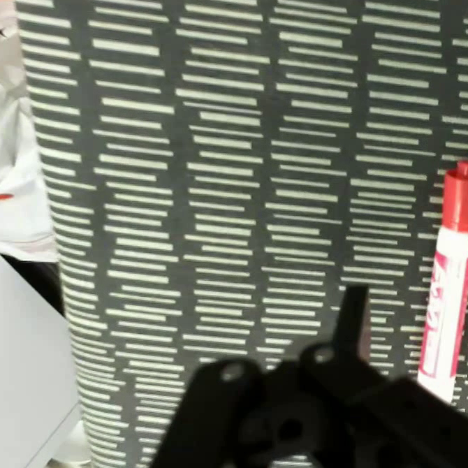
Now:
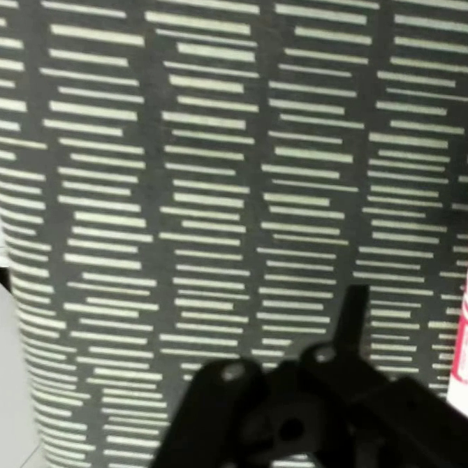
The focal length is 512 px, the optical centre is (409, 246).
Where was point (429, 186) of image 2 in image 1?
[400, 220]
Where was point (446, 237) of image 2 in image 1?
[414, 259]
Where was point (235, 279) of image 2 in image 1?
[244, 291]
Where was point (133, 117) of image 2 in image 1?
[165, 167]
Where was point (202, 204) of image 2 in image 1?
[218, 233]
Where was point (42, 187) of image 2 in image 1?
[91, 219]
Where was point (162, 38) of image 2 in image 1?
[188, 107]
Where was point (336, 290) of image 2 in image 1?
[325, 300]
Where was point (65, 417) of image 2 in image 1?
[104, 400]
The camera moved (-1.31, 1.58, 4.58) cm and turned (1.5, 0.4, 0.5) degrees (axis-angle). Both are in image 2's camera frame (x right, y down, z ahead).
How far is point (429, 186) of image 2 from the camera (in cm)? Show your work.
In image 1: (400, 220)
Lens distortion: small
Without the rotation = (400, 220) rotated by (-1.5, -0.4, -0.5) degrees = (396, 234)
Shift in y = 234 - 186 = 48 px
Pixels from centre = 234 - 246 = -12 px
Depth = (focal length × move down - pixels from centre × move ahead) / shift = (512 × 1.58 - (-12) × 4.58) / 48 = (808.96 - (-54.96)) / 48 = 863.92 / 48 = 18.0 cm
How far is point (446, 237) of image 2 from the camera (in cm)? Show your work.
In image 1: (414, 259)
Lens distortion: small
Without the rotation = (414, 259) rotated by (-1.5, -0.4, -0.5) degrees = (411, 272)
Shift in x = 411 - 446 = -35 px
Pixels from centre = 411 - 409 = 2 px
Depth = (focal length × move right - pixels from centre × move ahead) / shift = (512 × (-1.31) - 2 × 4.58) / (-35) = (-670.72 - 9.16) / (-35) = -679.88 / (-35) = 19.4 cm
